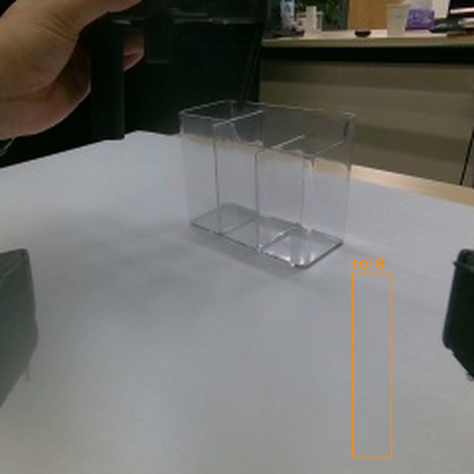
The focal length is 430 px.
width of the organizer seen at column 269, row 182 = 13.0 cm
